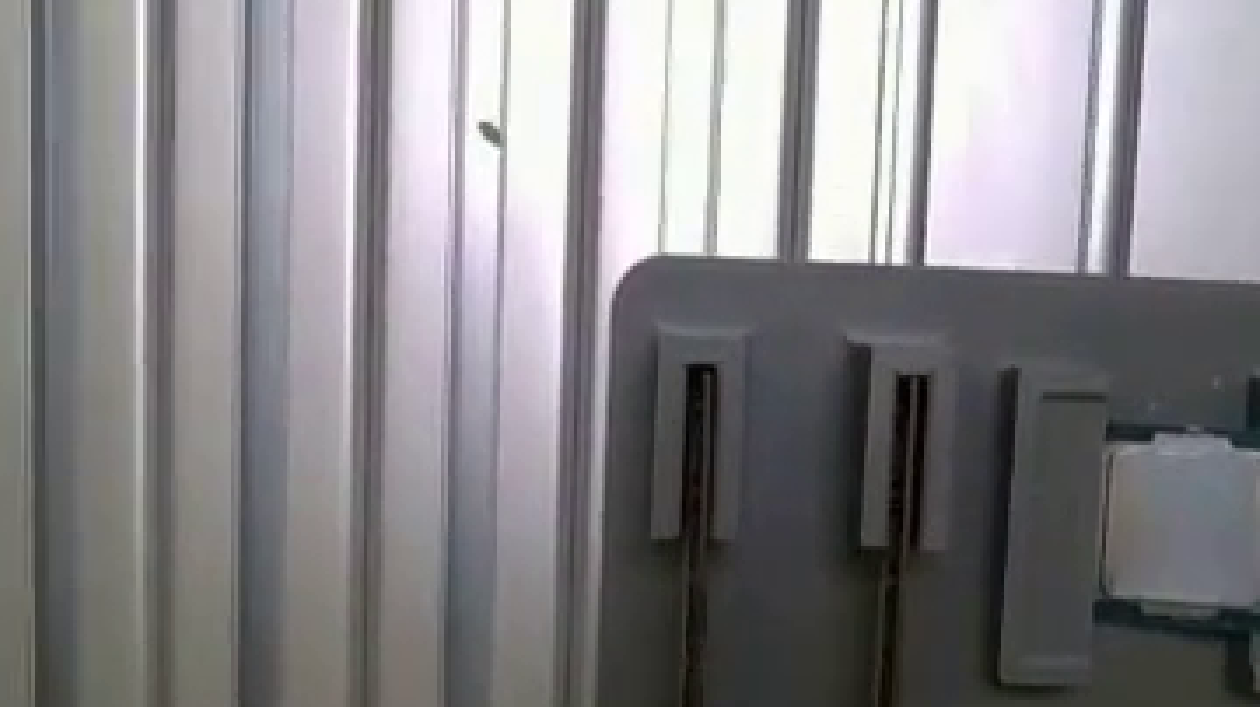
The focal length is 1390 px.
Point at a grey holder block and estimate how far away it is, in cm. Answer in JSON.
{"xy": [1055, 484], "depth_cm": 25.1}
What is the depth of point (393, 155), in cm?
25.9
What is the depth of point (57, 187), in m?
0.259
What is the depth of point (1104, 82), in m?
0.258
